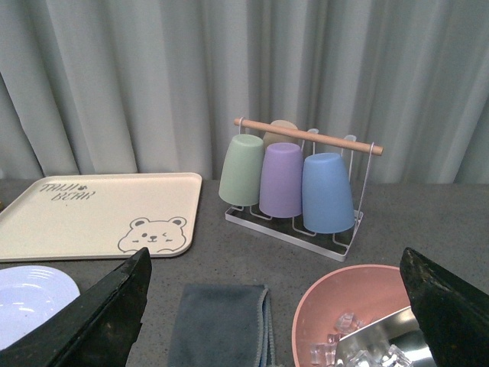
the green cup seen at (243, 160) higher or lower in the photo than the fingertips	higher
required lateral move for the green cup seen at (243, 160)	left
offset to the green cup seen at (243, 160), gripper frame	1.2 cm left, then 13.9 cm down, then 36.8 cm forward
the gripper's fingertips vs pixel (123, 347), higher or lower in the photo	higher
